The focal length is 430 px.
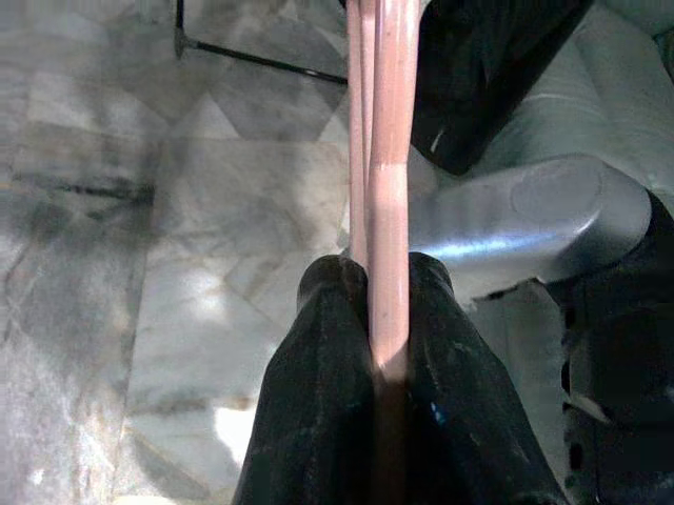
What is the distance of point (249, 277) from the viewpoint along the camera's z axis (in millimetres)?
866

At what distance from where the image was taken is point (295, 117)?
1.105 meters

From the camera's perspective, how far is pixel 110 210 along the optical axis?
84.2 cm

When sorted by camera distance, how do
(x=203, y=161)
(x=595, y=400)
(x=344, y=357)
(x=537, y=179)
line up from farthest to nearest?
(x=203, y=161), (x=537, y=179), (x=595, y=400), (x=344, y=357)

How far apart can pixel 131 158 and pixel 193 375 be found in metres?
0.481

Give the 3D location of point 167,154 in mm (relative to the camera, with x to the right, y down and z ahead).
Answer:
(-382, -212, 936)

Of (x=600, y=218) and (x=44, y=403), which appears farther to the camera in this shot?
(x=44, y=403)

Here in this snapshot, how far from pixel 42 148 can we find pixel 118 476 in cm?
64.6

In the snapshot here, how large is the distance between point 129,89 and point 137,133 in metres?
0.129

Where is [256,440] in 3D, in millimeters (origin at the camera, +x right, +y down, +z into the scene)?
(-11, 25, 57)

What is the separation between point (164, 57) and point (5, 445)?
0.888 metres

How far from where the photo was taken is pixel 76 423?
67.5 cm

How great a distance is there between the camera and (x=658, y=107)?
0.899 m

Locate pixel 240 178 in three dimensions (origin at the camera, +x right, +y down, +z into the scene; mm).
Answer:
(-228, -164, 965)

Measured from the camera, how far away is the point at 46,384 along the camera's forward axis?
687mm

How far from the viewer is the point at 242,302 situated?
33.05 inches

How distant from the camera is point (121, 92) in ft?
3.205

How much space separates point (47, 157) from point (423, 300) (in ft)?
3.322

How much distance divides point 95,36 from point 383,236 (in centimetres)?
124.7

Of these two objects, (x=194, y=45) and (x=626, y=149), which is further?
(x=194, y=45)

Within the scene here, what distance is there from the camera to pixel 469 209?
0.309 meters

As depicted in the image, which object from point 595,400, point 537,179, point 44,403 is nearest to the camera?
point 595,400

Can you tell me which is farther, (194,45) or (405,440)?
(194,45)
